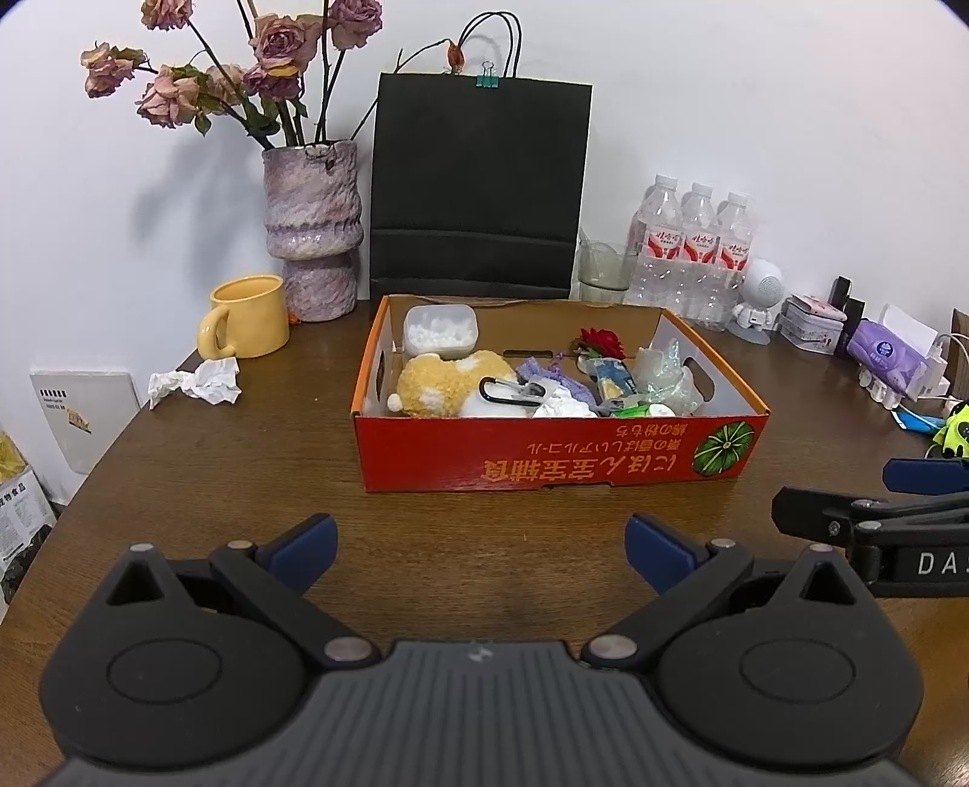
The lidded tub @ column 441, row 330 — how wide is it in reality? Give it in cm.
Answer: 5 centimeters
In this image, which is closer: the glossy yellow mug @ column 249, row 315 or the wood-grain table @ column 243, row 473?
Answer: The wood-grain table
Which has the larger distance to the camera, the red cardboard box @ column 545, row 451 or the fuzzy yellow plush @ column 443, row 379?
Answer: The fuzzy yellow plush
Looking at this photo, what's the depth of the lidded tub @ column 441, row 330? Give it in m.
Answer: 0.41 meters
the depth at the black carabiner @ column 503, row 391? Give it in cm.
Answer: 36 centimeters
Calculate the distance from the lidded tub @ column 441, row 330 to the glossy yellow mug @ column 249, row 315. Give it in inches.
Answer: 9 inches
